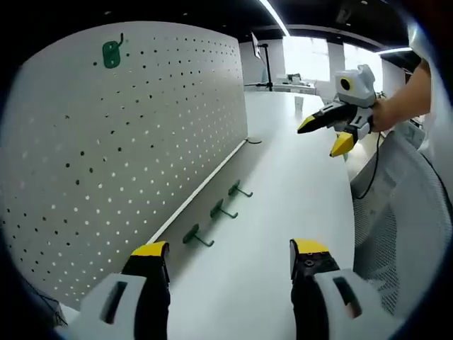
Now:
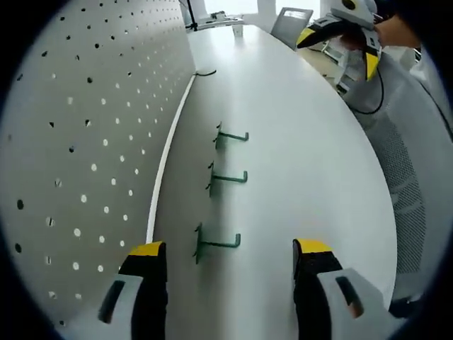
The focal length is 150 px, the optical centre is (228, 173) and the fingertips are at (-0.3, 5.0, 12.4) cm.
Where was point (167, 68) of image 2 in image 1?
[219, 125]
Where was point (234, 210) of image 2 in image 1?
[219, 229]
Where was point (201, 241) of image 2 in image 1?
[193, 234]
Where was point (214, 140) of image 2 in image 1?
[229, 189]
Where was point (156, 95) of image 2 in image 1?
[199, 146]
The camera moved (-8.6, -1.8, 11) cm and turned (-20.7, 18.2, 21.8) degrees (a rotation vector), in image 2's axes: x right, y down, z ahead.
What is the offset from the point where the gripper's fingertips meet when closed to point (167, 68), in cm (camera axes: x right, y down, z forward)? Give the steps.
Match in image 1: (219, 125)
Lens distortion: too large to triangulate
Depth ≈ 18.8 cm
Right of the camera ≈ -10.1 cm
Down from the camera ≈ -17.3 cm
Offset = (right, down, depth) − fingertips = (-10.1, -17.3, 18.8) − (-0.3, 5.0, 12.4) = (-9.8, -22.3, 6.4) cm
Between the fingers? no
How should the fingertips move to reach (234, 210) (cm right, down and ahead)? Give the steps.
Match in image 1: (219, 229)
Lens distortion: small
With the camera's turn undone = (219, 229) rotated by (20.7, -18.2, -21.8) degrees = (183, 183)
Parallax in x = 183 − 234 = -51 px
Pixels from centre = 183 − 228 = -45 px
Depth = (focal length × move right − pixels from centre × move ahead) ÷ parallax = (150 × (-8.6) − (-45) × 11) ÷ (-51) = (-1290 − (-495)) ÷ (-51) = -795 ÷ (-51) = 15.6 cm
Right of the camera ≈ 0.6 cm
Down from the camera ≈ 4.0 cm
Offset = (right, down, depth) − fingertips = (0.6, 4.0, 15.6) − (-0.3, 5.0, 12.4) = (0.9, -1.0, 3.2) cm
Between the fingers? no
